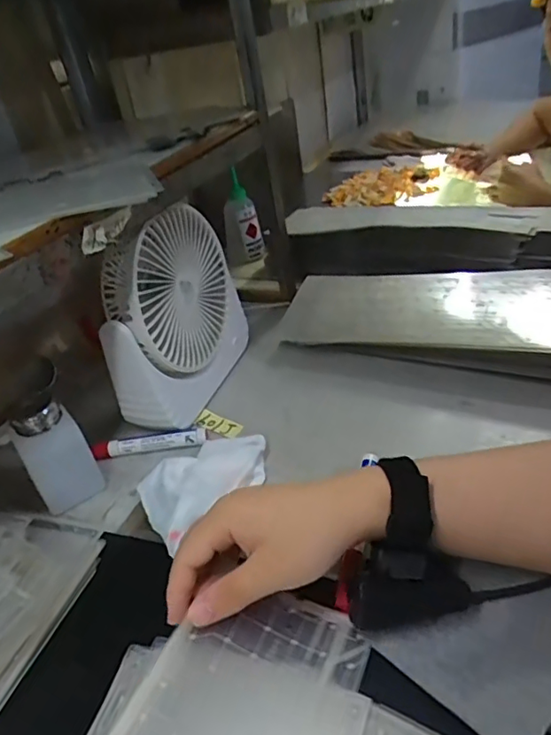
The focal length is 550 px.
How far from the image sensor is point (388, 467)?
36.0 centimetres

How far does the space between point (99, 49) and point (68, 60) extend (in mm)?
41

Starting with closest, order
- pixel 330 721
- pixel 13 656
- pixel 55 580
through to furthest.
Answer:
pixel 330 721 < pixel 13 656 < pixel 55 580

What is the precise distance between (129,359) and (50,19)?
457 mm

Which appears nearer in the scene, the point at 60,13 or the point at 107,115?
the point at 60,13

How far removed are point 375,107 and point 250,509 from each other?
1.737 meters

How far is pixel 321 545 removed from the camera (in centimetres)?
33.7

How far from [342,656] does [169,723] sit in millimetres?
106

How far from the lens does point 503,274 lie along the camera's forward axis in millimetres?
597

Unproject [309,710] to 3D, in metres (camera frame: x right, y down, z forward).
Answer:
(0.019, 0.195, 0.313)

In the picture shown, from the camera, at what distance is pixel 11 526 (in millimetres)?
434

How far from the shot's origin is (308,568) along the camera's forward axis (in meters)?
0.336

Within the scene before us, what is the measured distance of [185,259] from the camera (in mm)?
548

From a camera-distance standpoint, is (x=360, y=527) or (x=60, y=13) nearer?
(x=360, y=527)

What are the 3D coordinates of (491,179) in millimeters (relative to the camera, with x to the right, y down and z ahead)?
(399, -348, 1020)

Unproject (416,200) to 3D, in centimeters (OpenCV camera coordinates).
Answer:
(29.8, -35.2, 116.1)

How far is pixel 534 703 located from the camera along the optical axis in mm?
292

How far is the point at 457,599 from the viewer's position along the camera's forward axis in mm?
331

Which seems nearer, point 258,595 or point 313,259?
point 258,595

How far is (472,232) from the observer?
0.692m

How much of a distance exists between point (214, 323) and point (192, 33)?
36.5 centimetres

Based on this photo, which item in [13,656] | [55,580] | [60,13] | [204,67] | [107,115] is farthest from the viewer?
[204,67]

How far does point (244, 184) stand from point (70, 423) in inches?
21.55
